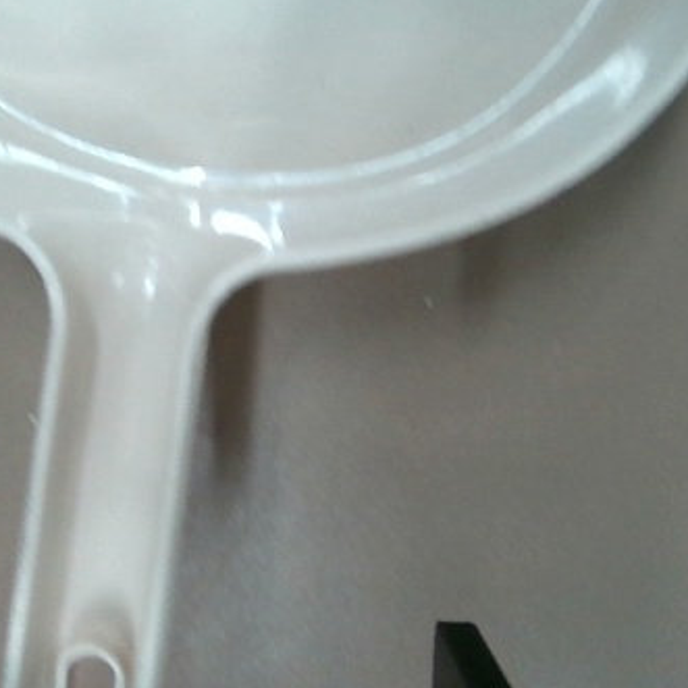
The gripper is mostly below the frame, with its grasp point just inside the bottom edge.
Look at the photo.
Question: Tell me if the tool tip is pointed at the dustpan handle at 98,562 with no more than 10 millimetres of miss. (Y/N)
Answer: N.

